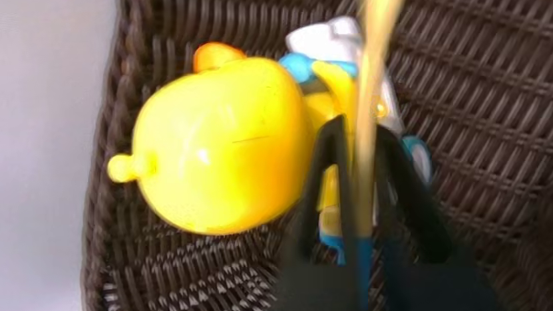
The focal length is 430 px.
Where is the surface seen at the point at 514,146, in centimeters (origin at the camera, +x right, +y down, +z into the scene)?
(10.1, -0.4, 17.1)

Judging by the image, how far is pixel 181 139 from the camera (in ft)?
0.371

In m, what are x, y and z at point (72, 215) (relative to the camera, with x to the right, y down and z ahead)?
(-0.089, 0.027, 0.201)

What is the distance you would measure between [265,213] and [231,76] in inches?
1.58

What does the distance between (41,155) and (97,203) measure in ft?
0.097

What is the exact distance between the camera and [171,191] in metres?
0.117

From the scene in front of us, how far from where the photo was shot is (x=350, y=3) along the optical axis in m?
0.208

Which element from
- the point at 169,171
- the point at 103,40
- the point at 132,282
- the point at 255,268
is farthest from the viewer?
the point at 255,268

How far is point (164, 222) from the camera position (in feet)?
0.725

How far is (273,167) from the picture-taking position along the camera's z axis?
12.1cm

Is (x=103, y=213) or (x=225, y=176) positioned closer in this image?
(x=225, y=176)

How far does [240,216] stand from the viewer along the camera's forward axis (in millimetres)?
123

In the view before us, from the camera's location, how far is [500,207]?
0.587ft

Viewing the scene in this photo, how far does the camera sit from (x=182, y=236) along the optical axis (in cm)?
23.3

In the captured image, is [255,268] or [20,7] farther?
[255,268]

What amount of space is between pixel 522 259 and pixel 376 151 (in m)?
0.097

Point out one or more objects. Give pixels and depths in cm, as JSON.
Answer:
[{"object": "yellow toy", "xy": [219, 148], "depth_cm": 11.4}]

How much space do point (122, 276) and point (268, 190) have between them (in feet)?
0.434
